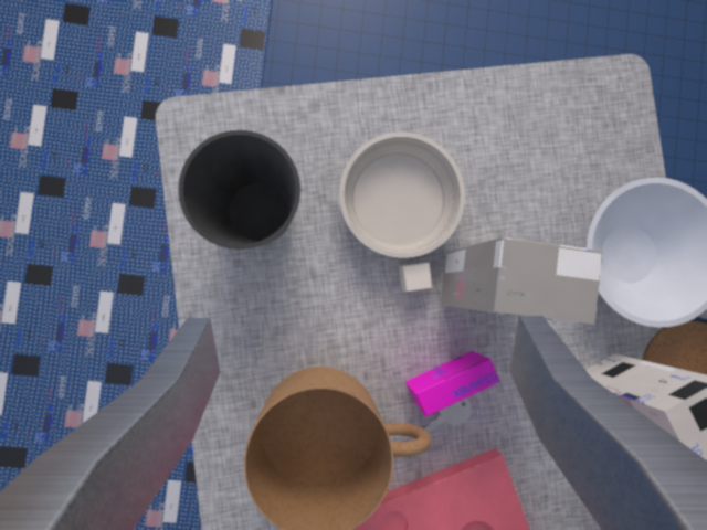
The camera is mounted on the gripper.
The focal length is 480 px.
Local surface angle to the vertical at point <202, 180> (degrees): 7
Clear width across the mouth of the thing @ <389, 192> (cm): 9.3
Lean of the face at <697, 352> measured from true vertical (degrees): 90
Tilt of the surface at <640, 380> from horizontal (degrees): 90
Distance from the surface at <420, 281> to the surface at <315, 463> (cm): 17.2
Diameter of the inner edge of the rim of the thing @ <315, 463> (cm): 9.6
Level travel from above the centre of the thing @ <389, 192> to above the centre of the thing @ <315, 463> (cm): 19.9
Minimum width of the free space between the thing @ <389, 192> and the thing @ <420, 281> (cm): 0.7
